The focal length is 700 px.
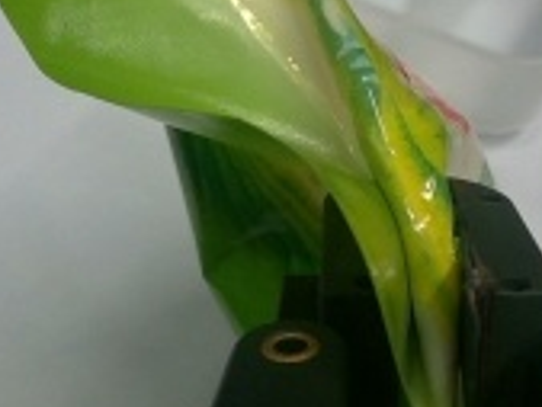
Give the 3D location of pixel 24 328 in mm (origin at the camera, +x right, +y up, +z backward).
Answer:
(-82, -42, -244)

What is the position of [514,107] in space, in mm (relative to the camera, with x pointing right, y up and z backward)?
(97, 38, -267)

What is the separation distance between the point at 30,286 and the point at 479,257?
0.204 metres

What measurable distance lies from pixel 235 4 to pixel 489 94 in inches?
7.62

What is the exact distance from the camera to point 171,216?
27.0 centimetres

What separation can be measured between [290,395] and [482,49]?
0.208m

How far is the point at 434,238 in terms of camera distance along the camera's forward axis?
0.278 feet

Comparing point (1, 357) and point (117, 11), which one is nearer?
point (117, 11)

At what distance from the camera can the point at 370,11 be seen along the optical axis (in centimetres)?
26.1

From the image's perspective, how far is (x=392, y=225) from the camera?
0.085m

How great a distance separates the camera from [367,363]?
8.2 cm

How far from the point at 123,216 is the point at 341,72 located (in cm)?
19.4

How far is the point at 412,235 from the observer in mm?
85

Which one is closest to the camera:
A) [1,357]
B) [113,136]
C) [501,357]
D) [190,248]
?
[501,357]

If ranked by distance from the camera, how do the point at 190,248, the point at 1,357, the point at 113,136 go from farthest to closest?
the point at 113,136 → the point at 190,248 → the point at 1,357

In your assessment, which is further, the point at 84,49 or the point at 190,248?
the point at 190,248

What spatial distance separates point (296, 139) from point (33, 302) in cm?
18.9

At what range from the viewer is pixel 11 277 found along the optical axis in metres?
0.257

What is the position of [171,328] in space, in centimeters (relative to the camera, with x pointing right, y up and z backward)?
(-3.3, -4.3, -24.2)

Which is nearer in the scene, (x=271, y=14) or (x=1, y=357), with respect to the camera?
(x=271, y=14)

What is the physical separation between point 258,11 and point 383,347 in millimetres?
46

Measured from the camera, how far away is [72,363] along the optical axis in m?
0.236

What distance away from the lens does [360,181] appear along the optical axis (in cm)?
8.6
